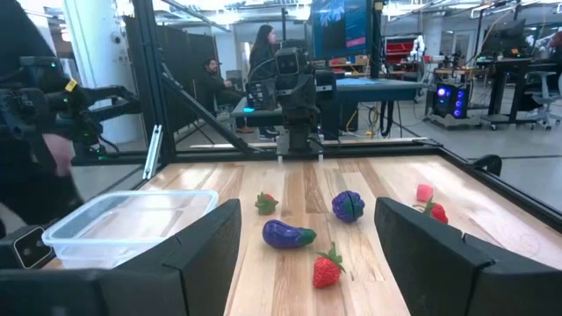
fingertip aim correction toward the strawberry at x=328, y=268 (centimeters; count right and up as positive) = [4, -17]
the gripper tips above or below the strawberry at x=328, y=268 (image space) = above
